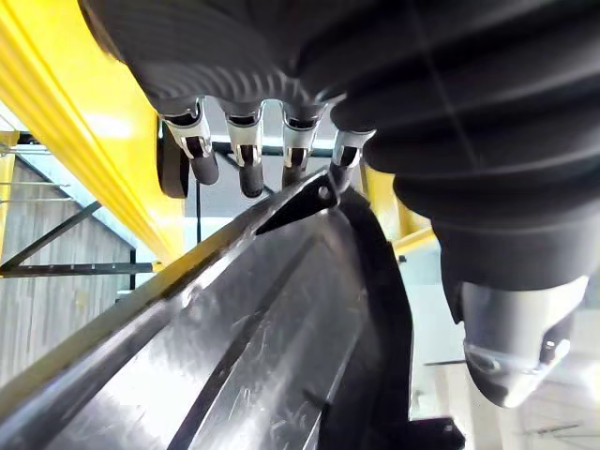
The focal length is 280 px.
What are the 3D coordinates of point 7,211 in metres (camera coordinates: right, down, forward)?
(-1.103, -0.085, 1.031)

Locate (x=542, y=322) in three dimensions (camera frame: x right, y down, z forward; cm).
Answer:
(11.1, 4.2, 13.4)

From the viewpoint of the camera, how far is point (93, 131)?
285 mm

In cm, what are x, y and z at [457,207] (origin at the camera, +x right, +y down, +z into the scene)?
(4.2, -0.8, 8.0)

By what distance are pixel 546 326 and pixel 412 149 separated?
133 millimetres

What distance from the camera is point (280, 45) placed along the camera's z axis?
0.068 m

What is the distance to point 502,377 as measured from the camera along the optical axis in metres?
0.157

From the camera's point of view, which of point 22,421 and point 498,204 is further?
point 22,421

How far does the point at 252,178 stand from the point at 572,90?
0.131m

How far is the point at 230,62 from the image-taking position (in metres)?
0.076

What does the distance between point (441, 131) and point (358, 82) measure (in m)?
0.023

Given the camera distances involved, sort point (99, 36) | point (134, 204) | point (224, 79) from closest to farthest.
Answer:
point (224, 79)
point (99, 36)
point (134, 204)

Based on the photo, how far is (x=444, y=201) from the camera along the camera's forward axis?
0.270 feet

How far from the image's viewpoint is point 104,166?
341mm

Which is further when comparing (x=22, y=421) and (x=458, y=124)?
(x=22, y=421)

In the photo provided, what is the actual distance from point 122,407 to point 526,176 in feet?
0.545

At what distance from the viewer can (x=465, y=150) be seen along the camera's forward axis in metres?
0.066

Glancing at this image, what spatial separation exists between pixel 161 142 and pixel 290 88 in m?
0.523

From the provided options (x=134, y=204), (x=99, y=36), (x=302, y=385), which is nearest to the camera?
(x=302, y=385)

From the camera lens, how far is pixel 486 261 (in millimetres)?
94

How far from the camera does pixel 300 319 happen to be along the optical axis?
207mm

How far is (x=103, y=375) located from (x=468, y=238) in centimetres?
15.8

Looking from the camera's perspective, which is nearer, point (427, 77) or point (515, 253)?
point (427, 77)
